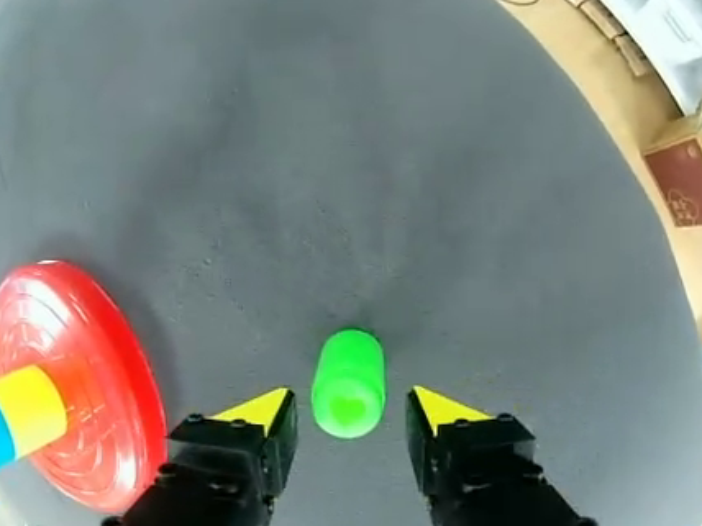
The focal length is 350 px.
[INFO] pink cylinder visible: no
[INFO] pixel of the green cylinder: column 348, row 382
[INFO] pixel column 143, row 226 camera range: 0.158 meters
